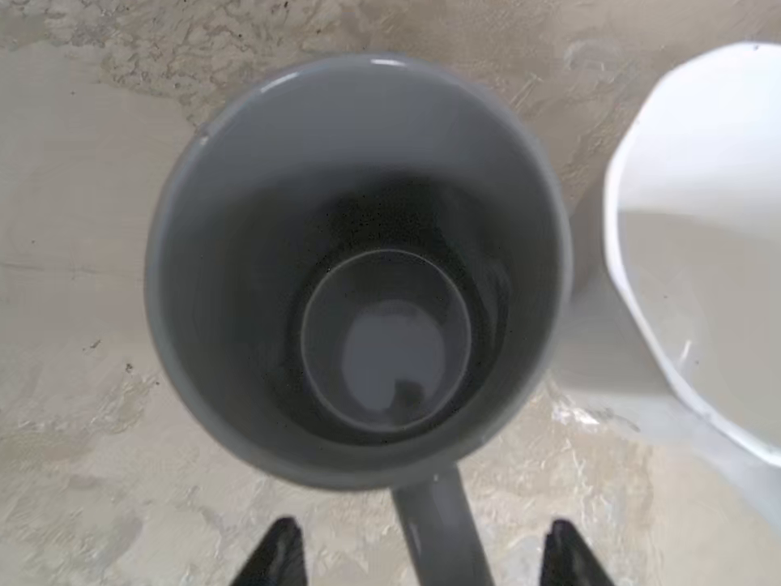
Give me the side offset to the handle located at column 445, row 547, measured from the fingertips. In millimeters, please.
2 right
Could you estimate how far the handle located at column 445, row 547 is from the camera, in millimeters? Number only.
99
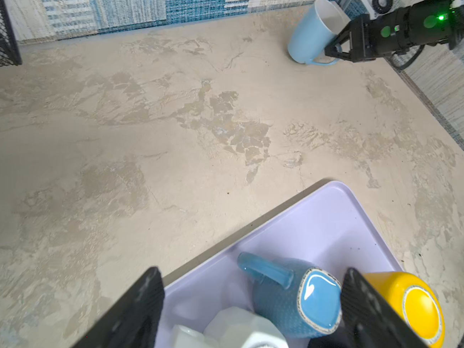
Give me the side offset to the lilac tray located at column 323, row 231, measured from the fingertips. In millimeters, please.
107 right
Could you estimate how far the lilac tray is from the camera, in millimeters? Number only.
381
